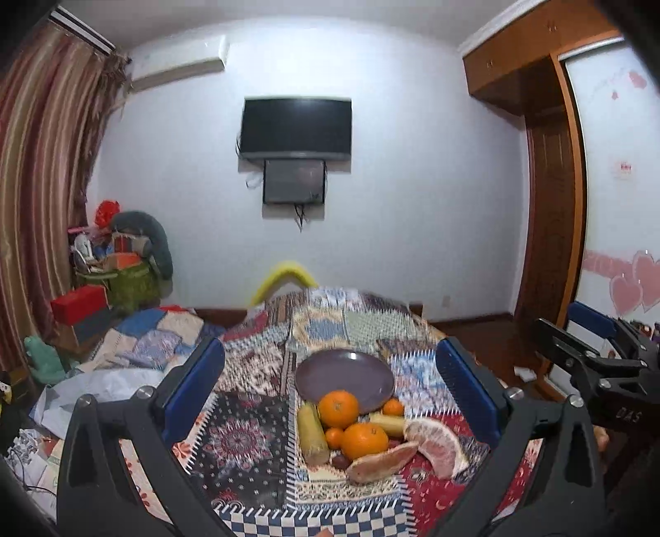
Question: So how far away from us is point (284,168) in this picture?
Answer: The depth is 1.50 m.

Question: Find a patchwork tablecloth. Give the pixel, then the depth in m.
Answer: (248,434), 0.30 m

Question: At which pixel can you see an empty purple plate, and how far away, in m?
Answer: (345,375), 0.49 m

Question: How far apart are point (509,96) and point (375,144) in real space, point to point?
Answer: 1.32 m

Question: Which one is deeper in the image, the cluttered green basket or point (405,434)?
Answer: The cluttered green basket.

